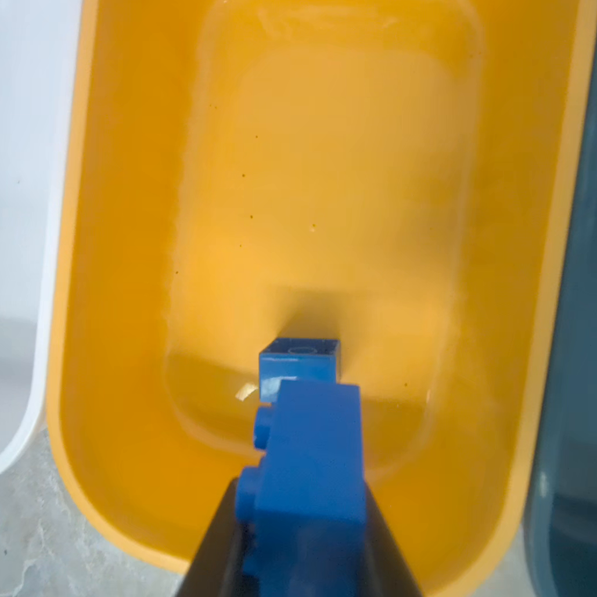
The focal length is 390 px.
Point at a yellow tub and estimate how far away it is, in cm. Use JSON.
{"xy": [333, 87], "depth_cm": 18.5}
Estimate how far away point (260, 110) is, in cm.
19.0
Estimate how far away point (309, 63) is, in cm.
18.6
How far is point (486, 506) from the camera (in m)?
0.13
